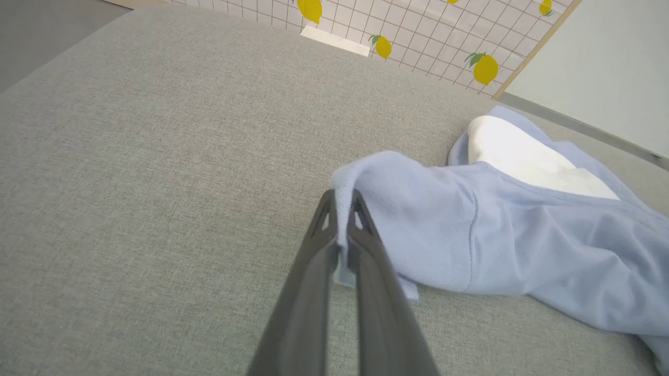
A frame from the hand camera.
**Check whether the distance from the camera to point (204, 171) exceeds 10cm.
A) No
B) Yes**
B

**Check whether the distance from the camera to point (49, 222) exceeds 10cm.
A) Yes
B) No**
A

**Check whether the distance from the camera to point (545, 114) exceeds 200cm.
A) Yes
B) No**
B

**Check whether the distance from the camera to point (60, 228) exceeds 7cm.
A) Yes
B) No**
A

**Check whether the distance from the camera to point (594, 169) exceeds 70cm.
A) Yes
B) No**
B

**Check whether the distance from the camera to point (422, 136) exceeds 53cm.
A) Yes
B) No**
B

